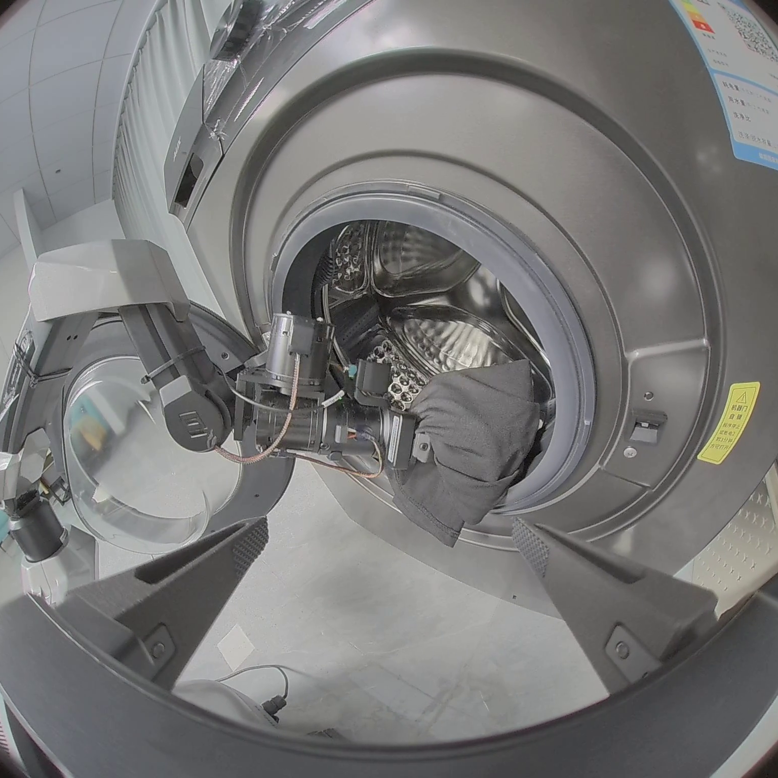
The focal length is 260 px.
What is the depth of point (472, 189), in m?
0.11
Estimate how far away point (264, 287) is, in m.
0.27
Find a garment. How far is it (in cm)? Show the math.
Position in the image: (480, 414)
Endpoints: (411, 406), (517, 471)
Size in the image = √((517 - 411)² + (471 - 406)²) = 124 px
Actual size ≈ 11.4 cm
Distance = focal length × actual size / size in the image = 260 × 11.4 / 124 = 23.9 cm
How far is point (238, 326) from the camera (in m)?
0.35
